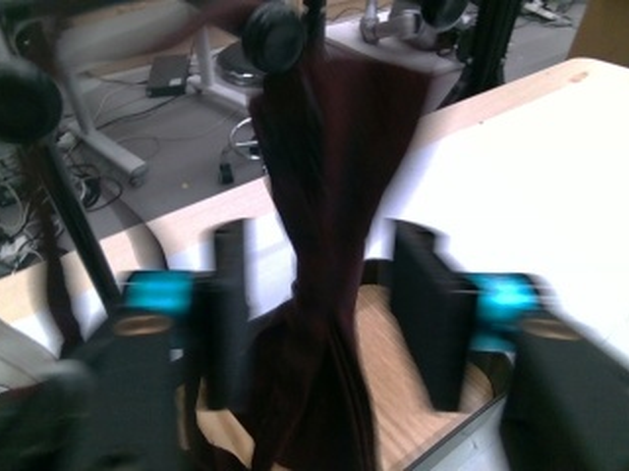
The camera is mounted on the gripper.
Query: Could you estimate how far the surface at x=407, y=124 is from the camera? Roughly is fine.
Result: 0.09 m
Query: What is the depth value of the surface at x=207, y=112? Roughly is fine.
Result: 1.85 m
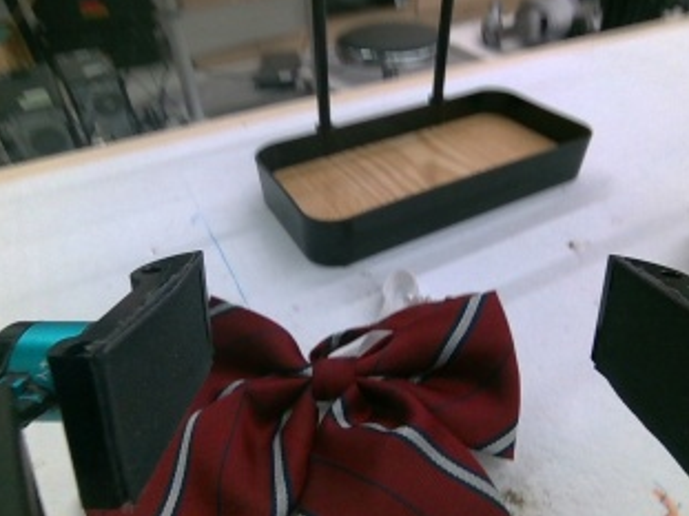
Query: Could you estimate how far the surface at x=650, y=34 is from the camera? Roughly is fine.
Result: 0.55 m
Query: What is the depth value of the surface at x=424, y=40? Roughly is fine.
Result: 1.30 m
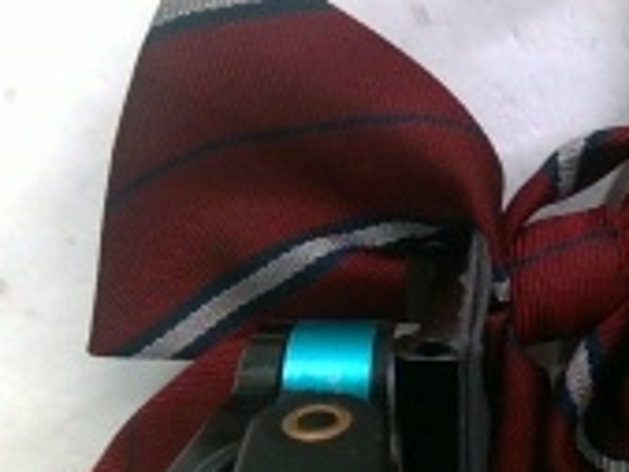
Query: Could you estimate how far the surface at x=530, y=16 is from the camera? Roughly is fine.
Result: 0.13 m
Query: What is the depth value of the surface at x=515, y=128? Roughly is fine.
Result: 0.12 m
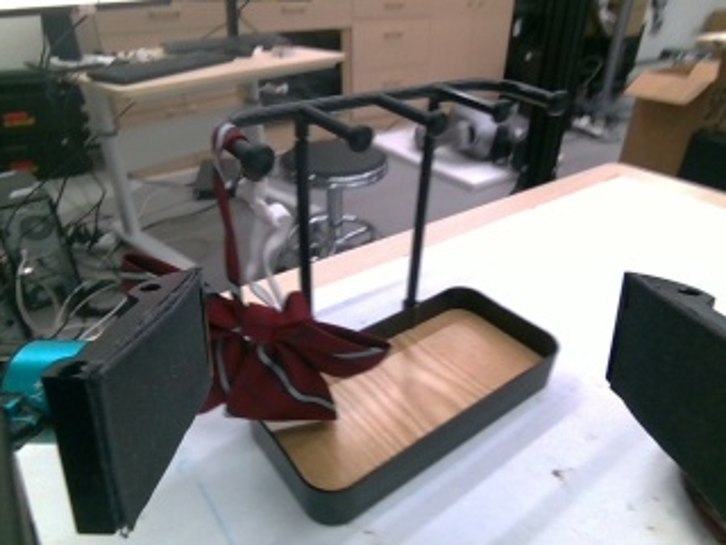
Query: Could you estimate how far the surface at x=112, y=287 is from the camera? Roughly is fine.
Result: 1.55 m
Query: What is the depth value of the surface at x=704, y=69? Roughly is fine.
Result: 2.05 m
